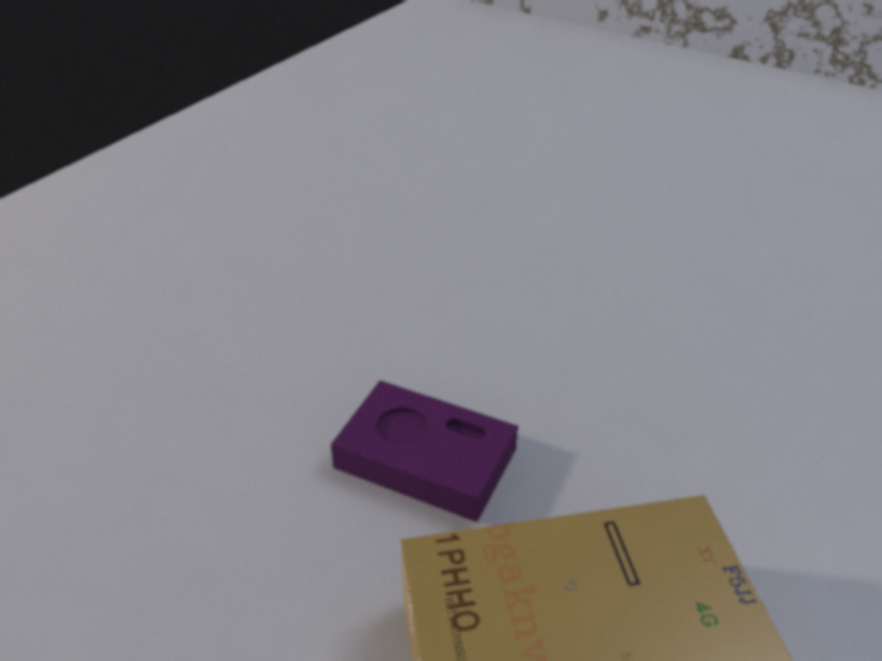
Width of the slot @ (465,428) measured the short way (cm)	0.9
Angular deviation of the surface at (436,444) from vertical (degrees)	90
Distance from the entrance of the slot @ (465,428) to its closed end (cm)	0.5
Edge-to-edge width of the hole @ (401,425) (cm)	2.6
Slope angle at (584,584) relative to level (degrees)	0
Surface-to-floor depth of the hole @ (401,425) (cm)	0.3
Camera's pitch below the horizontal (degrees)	40
